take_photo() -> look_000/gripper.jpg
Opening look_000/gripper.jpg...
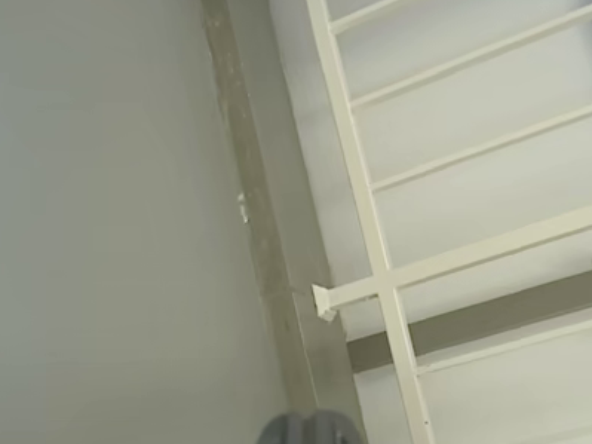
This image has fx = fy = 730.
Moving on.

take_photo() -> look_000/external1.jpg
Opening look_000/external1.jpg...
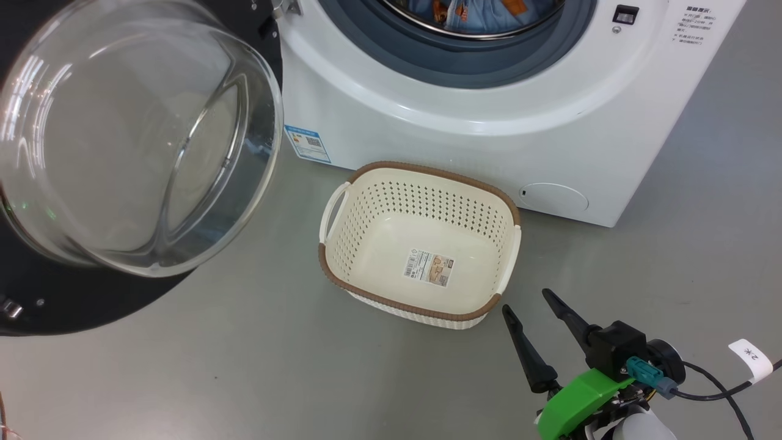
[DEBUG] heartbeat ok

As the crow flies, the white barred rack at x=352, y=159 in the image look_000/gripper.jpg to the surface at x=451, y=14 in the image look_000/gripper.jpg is 30 centimetres.
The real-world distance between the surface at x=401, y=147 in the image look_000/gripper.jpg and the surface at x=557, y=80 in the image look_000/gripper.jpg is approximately 28 centimetres.
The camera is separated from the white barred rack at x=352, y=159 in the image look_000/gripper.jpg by 130 centimetres.
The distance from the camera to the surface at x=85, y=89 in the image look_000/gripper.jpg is 100 centimetres.
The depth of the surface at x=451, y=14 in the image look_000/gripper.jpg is 129 centimetres.
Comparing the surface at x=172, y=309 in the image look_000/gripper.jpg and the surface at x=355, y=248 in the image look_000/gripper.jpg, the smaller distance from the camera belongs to the surface at x=172, y=309 in the image look_000/gripper.jpg.
